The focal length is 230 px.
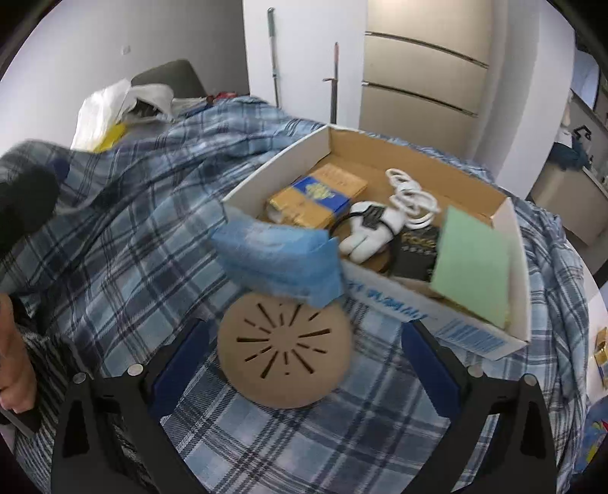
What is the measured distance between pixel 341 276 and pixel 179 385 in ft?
0.353

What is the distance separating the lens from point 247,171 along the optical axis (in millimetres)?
254

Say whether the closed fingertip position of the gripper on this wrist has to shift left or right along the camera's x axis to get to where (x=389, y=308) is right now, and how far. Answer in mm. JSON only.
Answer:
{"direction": "right", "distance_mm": 55}

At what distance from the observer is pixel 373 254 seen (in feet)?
0.562

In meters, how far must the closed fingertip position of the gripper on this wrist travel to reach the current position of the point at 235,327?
0.042

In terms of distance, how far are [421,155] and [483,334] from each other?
0.199 meters

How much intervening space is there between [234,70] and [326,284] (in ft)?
11.649

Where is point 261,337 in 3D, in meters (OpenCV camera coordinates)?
(-0.024, 0.048, 0.128)

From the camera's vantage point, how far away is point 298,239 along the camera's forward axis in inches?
4.57

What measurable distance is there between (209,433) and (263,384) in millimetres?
53

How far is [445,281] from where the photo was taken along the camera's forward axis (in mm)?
132

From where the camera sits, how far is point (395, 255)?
0.157 metres

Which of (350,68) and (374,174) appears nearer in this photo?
(374,174)

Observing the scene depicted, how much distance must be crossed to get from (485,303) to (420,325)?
0.250 ft

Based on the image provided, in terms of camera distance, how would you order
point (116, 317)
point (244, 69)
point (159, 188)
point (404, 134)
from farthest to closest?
point (244, 69)
point (404, 134)
point (159, 188)
point (116, 317)

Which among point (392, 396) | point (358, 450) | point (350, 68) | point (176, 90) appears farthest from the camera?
point (350, 68)

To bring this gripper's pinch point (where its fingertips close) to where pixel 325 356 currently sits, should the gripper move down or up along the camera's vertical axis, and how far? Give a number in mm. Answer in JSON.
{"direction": "down", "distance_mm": 20}

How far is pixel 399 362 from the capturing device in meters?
0.131

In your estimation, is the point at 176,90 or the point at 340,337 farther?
the point at 176,90

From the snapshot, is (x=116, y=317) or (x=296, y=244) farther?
(x=116, y=317)

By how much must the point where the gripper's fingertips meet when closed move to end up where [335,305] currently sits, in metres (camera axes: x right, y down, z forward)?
(0.019, -0.005, 0.011)

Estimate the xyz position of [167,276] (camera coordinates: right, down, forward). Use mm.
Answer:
(-113, 19, 171)

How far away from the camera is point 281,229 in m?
0.127

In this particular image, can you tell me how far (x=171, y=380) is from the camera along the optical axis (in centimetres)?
6.6

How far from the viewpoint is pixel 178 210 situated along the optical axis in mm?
214

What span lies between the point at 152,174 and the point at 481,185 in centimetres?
39.3

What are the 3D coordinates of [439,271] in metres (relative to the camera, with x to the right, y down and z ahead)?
(0.091, 0.012, 0.136)
